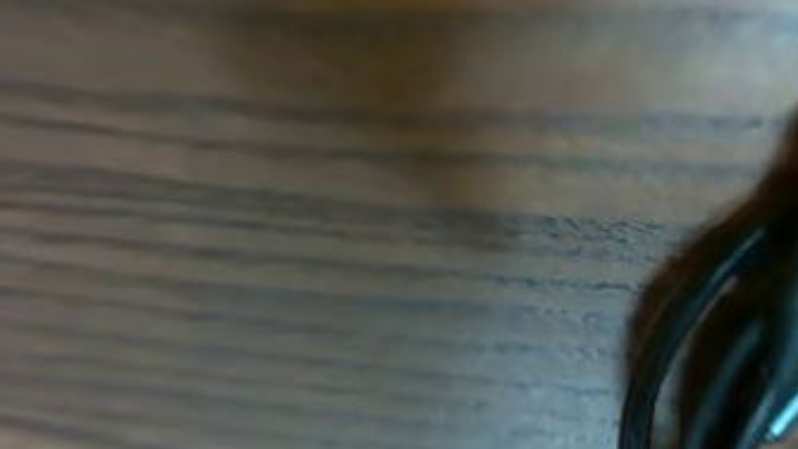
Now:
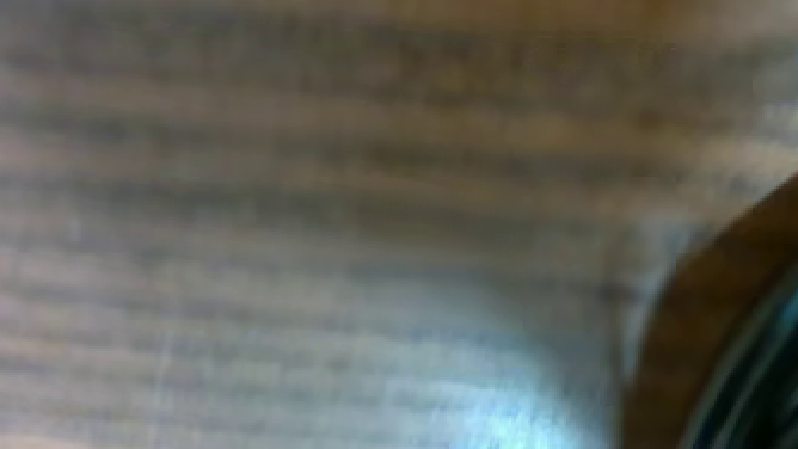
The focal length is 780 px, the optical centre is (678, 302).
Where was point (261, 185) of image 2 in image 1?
[453, 302]
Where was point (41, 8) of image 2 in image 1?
[360, 214]
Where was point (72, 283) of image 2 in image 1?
[330, 360]
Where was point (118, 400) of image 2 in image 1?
[334, 435]
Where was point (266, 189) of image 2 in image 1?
[455, 305]
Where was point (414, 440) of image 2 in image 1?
out of view
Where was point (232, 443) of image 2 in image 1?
out of view
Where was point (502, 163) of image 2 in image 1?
[587, 289]
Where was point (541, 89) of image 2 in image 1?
[611, 251]
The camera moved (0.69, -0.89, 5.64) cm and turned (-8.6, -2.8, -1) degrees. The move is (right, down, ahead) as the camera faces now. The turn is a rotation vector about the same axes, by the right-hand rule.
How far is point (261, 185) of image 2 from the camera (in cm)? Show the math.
In image 1: (453, 302)
Lens distortion: small
With the camera's turn undone = (453, 302) rotated by (8.6, 2.8, 1) degrees = (493, 181)
Disparity in x = 493 − 261 = 232 px
Pixels from centre = 493 − 678 = -185 px
Depth = (focal length × move right − pixels from centre × move ahead) / disparity = (780 × 0.69 − (-185) × 5.64) / 232 = (538.2 − (-1043.4)) / 232 = 1581.6 / 232 = 6.8 cm
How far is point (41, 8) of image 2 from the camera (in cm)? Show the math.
In image 1: (360, 214)
Lens distortion: too large to triangulate
Depth ≈ 5.9 cm
